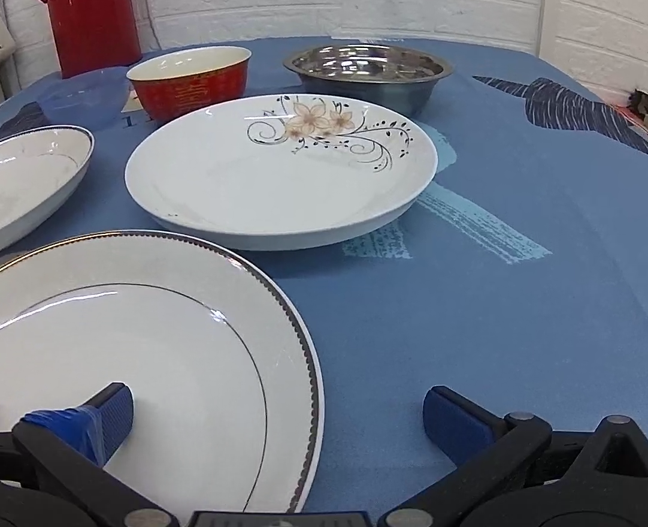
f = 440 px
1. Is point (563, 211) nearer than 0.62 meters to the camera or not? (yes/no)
yes
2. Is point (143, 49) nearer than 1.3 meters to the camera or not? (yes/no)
yes
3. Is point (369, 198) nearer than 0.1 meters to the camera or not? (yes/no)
no
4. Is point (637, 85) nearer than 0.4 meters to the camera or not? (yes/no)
no
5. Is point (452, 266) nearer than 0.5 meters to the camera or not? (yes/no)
yes
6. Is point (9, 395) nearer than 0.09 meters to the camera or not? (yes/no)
no
